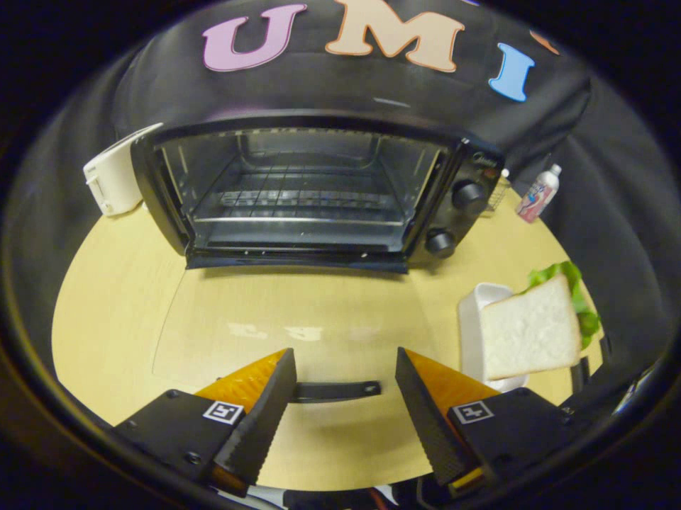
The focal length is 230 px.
| measured depth of the point at x=521, y=370 | 138 mm |
| lens-to-point at x=340, y=358 distance | 213 mm |
| depth of the point at x=235, y=369 | 187 mm |
| the point at x=302, y=418 vs the point at x=370, y=252 farther | The point at x=370, y=252 |
| the point at x=364, y=225 vs the point at x=186, y=166 farther | The point at x=364, y=225 |
| true distance the point at x=302, y=418 to the point at x=340, y=358 | 83 mm |
